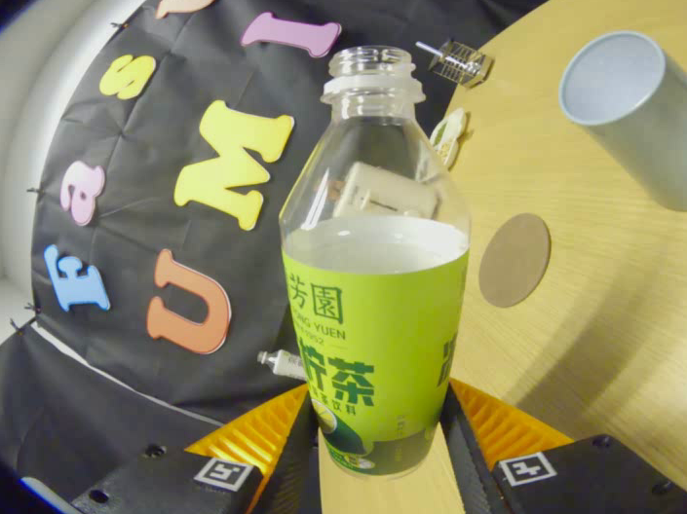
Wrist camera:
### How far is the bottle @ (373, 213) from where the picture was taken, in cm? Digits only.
7.9

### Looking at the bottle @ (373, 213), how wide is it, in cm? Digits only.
5.2

